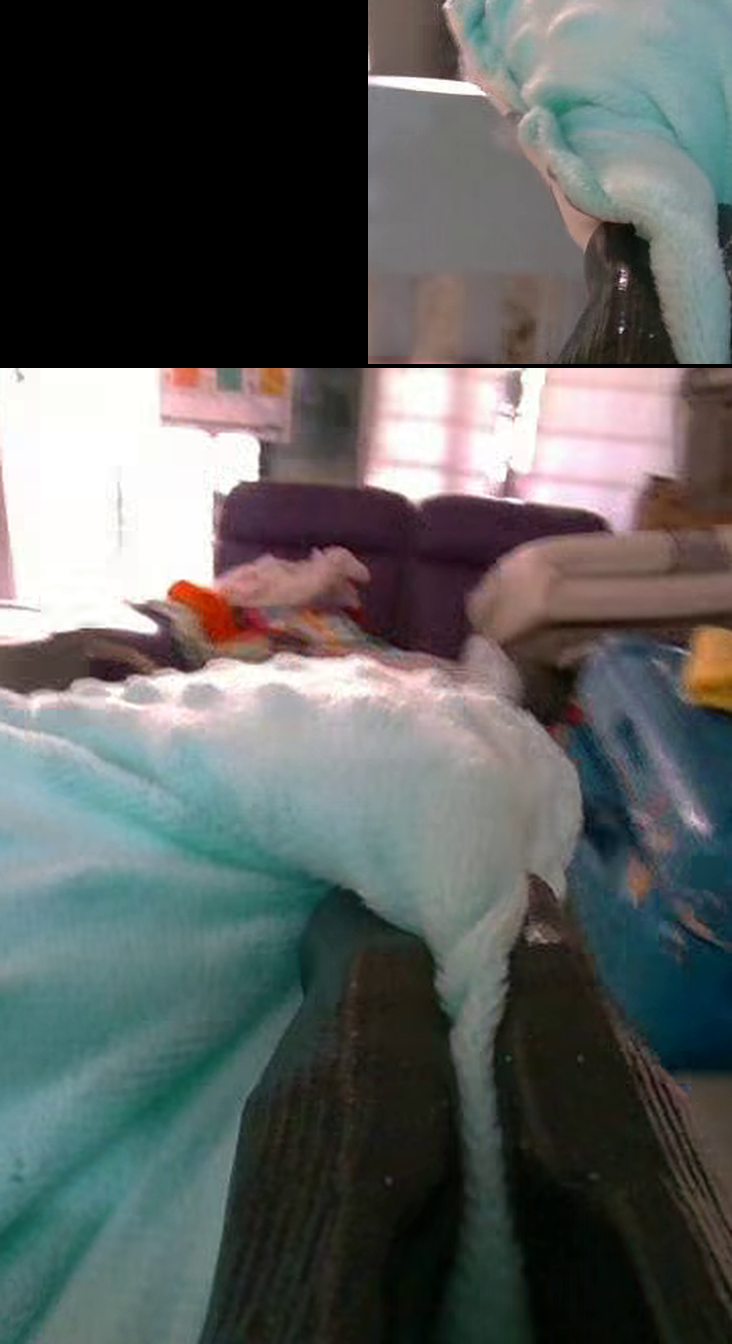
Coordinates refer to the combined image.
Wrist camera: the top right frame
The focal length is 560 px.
(1) Work out how far the fabric at pixel column 684, row 283 is from the camera's viewpoint.
Solution: ~6.4 cm
(2) Work out how far point column 595, row 15 is from the camera's viewpoint.
Solution: ~11.4 cm
(3) Work out how far point column 630, row 306 is from the camera's viewpoint.
Solution: ~6.3 cm
